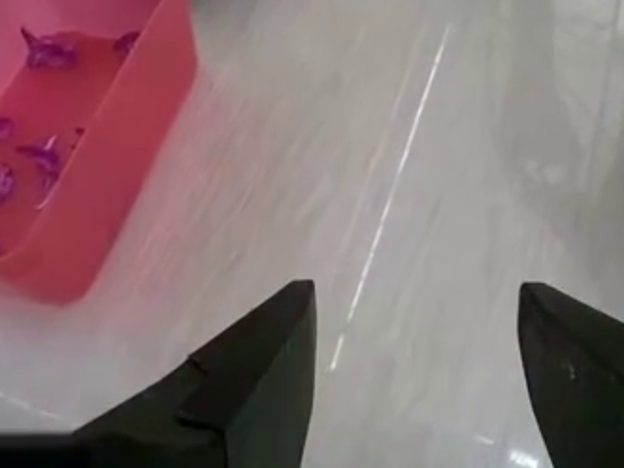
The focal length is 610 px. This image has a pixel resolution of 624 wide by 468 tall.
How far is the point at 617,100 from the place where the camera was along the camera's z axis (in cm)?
32.0

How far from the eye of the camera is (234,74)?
36.0cm

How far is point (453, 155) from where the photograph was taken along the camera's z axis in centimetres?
31.7

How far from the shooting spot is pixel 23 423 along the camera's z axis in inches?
11.12

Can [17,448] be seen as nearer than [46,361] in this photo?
Yes

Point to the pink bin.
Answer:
[38,197]

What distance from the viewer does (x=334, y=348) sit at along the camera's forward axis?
27.9 centimetres

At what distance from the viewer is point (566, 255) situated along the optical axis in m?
0.28

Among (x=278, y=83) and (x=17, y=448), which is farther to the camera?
(x=278, y=83)

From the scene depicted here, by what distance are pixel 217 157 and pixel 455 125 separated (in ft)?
0.43

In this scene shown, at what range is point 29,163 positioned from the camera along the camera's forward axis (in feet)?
1.12

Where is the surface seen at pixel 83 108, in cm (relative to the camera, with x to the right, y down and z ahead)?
(-13.0, -7.2, 35.7)

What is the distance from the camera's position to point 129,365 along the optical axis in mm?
288

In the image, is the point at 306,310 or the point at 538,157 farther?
the point at 538,157

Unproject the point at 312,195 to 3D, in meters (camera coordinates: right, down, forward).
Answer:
(0.001, -0.020, 0.316)

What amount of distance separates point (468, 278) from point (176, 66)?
0.624ft

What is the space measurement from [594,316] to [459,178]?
22.9cm

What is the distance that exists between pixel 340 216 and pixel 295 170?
3.7 centimetres
